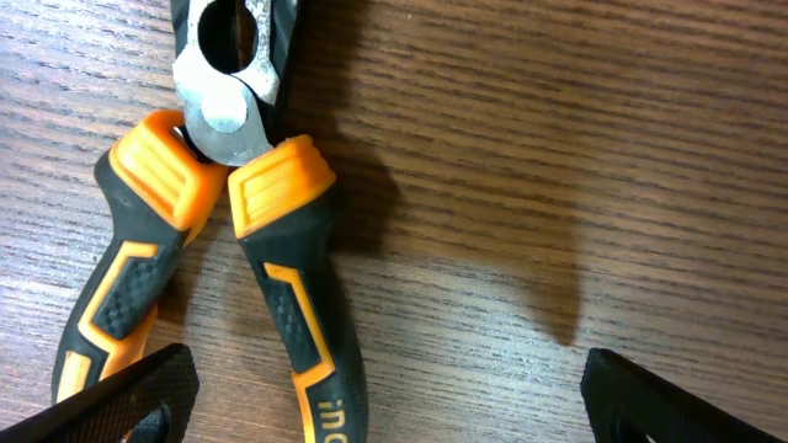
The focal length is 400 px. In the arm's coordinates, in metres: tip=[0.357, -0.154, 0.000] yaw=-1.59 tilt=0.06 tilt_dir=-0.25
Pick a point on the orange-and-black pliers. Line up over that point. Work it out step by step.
Orange-and-black pliers: at (163, 170)
Where the gripper would land: (389, 337)
Error right in the image ~ -0.041 m
Error up in the image ~ 0.049 m
Image right, in the arm's axes = (cos(yaw), sin(yaw)) = (cos(-1.59), sin(-1.59)) = (-0.019, -1.000)
Image up, in the arm's axes = (-sin(yaw), cos(yaw)) = (1.000, -0.019)
Move = error right * image right + error up * image up = -0.041 * (-0.019, -1.000) + 0.049 * (1.000, -0.019) = (0.050, 0.040) m
Target = tip + move = (0.357, -0.154) + (0.050, 0.040) = (0.407, -0.114) m
Distance to move = sqrt(0.050**2 + 0.040**2) = 0.064 m
Already lined up (within 0.02 m)? 0.064 >= 0.02, so no
